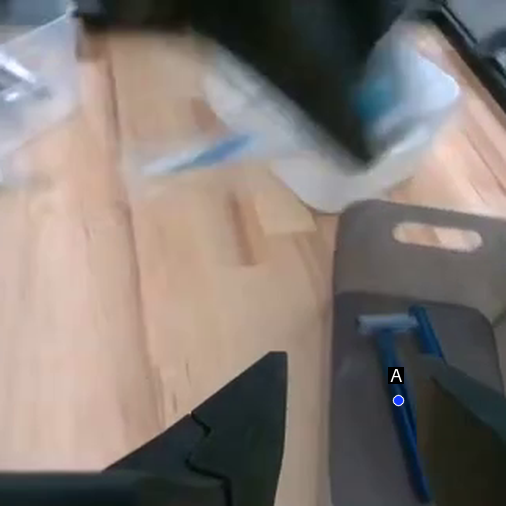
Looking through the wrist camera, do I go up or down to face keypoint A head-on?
down
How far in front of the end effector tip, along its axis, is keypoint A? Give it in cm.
17.4 centimeters
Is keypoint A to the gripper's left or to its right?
right
